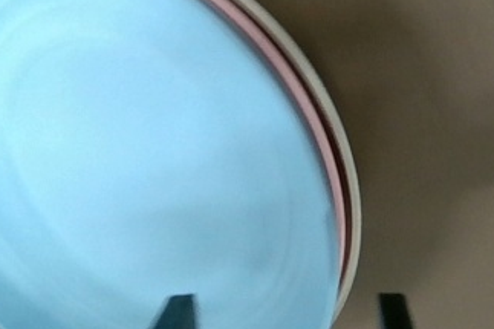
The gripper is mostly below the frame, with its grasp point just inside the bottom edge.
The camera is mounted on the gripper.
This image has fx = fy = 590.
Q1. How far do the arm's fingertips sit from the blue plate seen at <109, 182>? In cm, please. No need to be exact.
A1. 12 cm

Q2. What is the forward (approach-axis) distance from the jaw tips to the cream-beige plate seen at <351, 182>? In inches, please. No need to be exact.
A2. 2 in

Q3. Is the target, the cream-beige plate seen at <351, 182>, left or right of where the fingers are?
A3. Right

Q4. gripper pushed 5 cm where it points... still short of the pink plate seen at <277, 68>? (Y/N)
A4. N

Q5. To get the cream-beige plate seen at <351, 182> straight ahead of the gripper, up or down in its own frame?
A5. Up

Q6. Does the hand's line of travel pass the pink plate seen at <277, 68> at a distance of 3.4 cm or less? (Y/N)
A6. N

